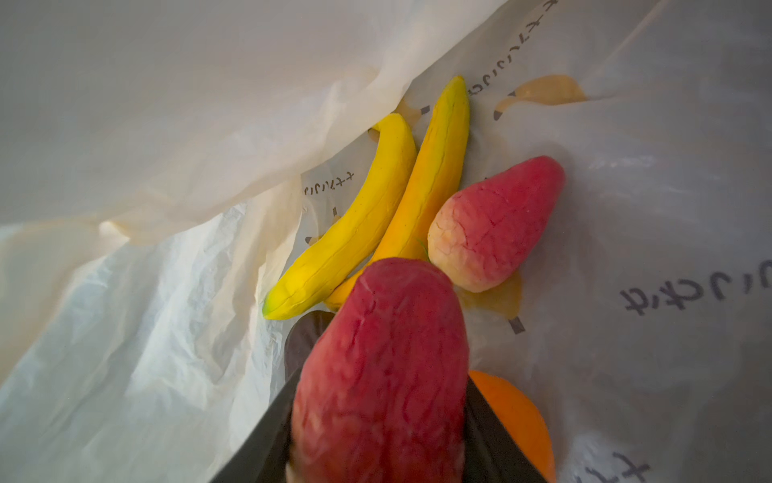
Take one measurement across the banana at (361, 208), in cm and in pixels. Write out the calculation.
Actual size ≈ 14.8 cm
Edges: (292, 316), (410, 132)
Apparent size = √((410 - 292)² + (316 - 132)²) = 219 px
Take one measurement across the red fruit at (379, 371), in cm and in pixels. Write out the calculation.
Actual size ≈ 4.4 cm
Edges: (303, 368), (466, 376)
Apparent size = √((466 - 303)² + (376 - 368)²) = 163 px
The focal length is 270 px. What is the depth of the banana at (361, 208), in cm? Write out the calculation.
Distance = focal length · actual size / apparent size = 270 · 14.8 / 219 = 18.2 cm
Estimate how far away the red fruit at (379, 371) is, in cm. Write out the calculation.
Distance = focal length · actual size / apparent size = 270 · 4.4 / 163 = 7.3 cm
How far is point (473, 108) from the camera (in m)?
0.190
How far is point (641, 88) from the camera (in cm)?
13.3
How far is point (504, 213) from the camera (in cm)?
12.0
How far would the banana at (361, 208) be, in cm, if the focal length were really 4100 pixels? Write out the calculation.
Distance = focal length · actual size / apparent size = 4100 · 14.8 / 219 = 277.1 cm
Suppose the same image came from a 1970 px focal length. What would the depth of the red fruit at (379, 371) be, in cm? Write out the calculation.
Distance = focal length · actual size / apparent size = 1970 · 4.4 / 163 = 53.2 cm
